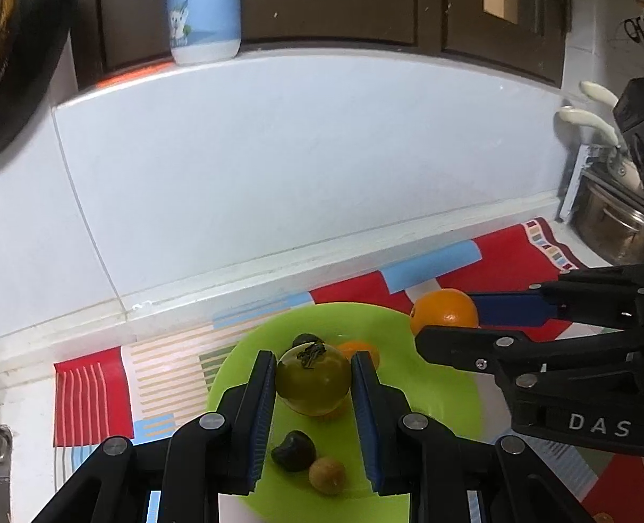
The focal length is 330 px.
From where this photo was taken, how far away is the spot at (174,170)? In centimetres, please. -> About 23.3 centimetres.
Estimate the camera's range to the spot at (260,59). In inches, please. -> About 8.4 inches.
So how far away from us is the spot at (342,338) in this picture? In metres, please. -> About 0.297 metres.
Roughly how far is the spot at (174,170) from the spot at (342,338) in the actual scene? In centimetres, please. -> About 20.8 centimetres.
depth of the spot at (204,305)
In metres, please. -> About 0.298 metres.
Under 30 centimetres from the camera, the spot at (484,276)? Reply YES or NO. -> NO.
